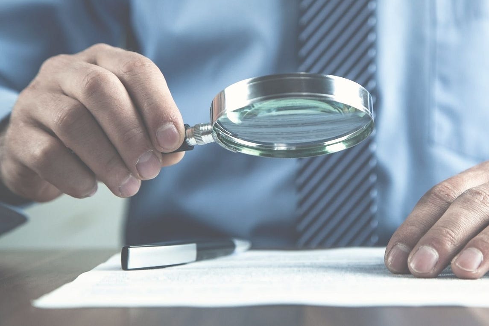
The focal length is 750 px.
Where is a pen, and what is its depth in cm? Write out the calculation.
Location: (178, 252)
Edges: (121, 259), (250, 244)
Apparent size = sqrt((250 - 121)^2 + (259 - 244)^2) = 130 px
Physical size: about 6.1 cm
Distance from the camera = focal length * physical size / apparent size = 750 * 6.1 / 130 = 35.2 cm
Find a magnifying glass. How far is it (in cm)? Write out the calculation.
Location: (286, 116)
Edges: (186, 125), (370, 109)
Apparent size = sqrt((370 - 186)^2 + (125 - 109)^2) = 185 px
Physical size: about 7.9 cm
Distance from the camera = focal length * physical size / apparent size = 750 * 7.9 / 185 = 32.0 cm
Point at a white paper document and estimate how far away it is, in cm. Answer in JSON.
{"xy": [298, 282], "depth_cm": 29.4}
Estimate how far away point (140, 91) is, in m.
0.341
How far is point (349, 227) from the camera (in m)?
0.468
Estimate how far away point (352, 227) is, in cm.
46.8
